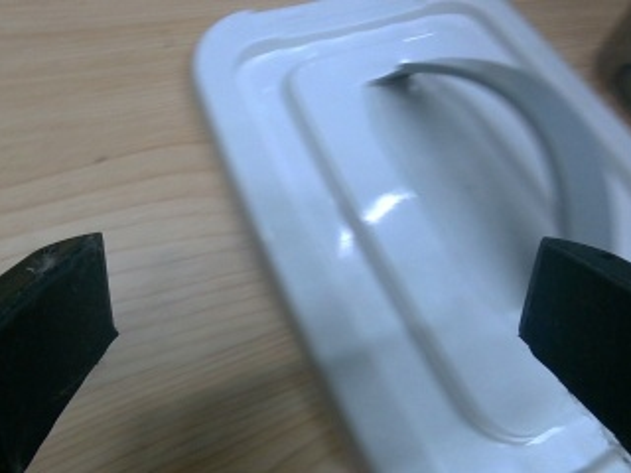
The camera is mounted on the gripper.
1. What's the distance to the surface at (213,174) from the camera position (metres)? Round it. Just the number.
0.17
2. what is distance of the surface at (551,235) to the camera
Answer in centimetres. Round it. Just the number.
18
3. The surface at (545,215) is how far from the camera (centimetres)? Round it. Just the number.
19
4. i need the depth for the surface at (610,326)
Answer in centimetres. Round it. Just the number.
7
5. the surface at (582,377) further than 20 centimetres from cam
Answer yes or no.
no
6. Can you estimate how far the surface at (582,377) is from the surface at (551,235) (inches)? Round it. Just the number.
5
